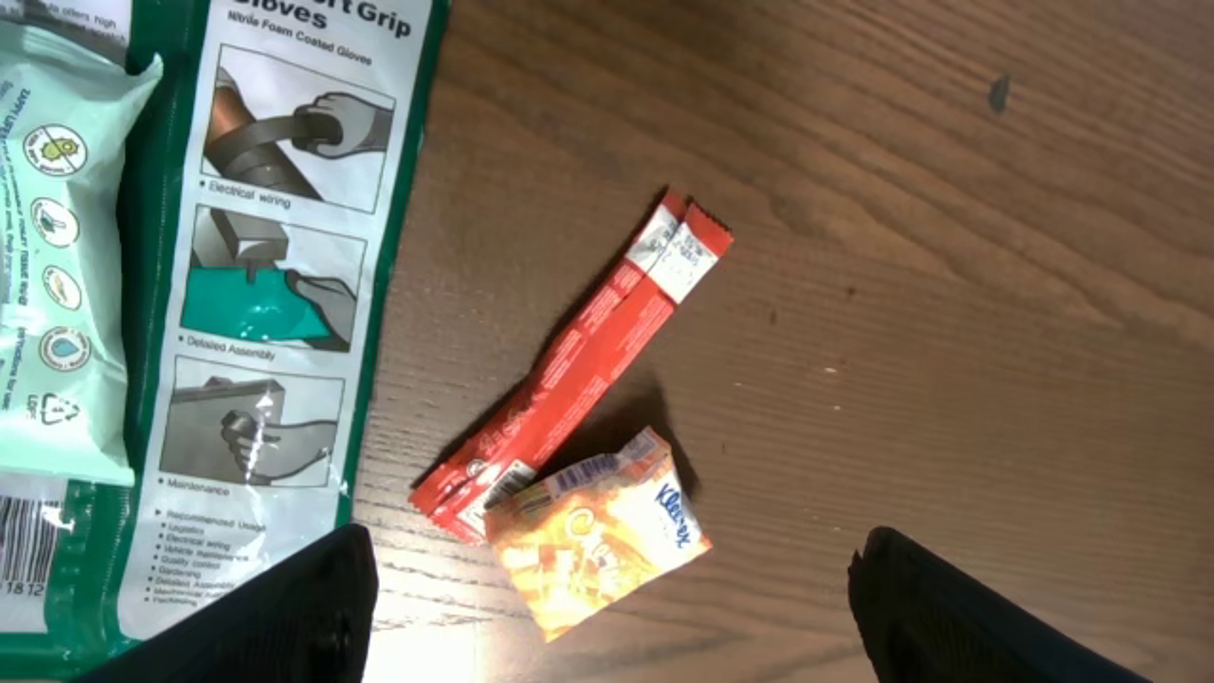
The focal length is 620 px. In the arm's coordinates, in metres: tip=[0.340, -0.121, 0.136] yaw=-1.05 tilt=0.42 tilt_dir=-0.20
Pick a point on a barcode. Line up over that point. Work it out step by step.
Barcode: at (27, 530)
Spot straight below the gripper: (501, 375)
Gap right in the image ≈ -0.148 m
Gap up in the image ≈ -0.041 m
Image right, in the arm's axes = (cos(yaw), sin(yaw)) = (cos(-1.05), sin(-1.05)) = (0.498, -0.867)
Image up, in the arm's axes = (-sin(yaw), cos(yaw)) = (0.867, 0.498)
Move = gap right * image right + gap up * image up = -0.148 * (0.498, -0.867) + (-0.041) * (0.867, 0.498) = (-0.109, 0.108) m
Goal = tip + move = (0.340, -0.121) + (-0.109, 0.108) = (0.231, -0.013) m
Length of the move = sqrt((-0.109)^2 + 0.108^2) = 0.153 m
Lined up already (within 0.02 m)? 0.153 >= 0.02, so no
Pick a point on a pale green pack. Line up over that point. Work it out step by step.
Pale green pack: at (73, 101)
Spot straight below the gripper: (501, 375)
Gap right in the image ≈ -0.111 m
Gap up in the image ≈ 0.083 m
Image right, in the arm's axes = (cos(yaw), sin(yaw)) = (cos(-1.05), sin(-1.05)) = (0.498, -0.867)
Image up, in the arm's axes = (-sin(yaw), cos(yaw)) = (0.867, 0.498)
Move = gap right * image right + gap up * image up = -0.111 * (0.498, -0.867) + 0.083 * (0.867, 0.498) = (0.017, 0.138) m
Goal = tip + move = (0.340, -0.121) + (0.017, 0.138) = (0.357, 0.017) m
Length of the move = sqrt(0.017^2 + 0.138^2) = 0.139 m
Lined up already (within 0.02 m)? 0.139 >= 0.02, so no
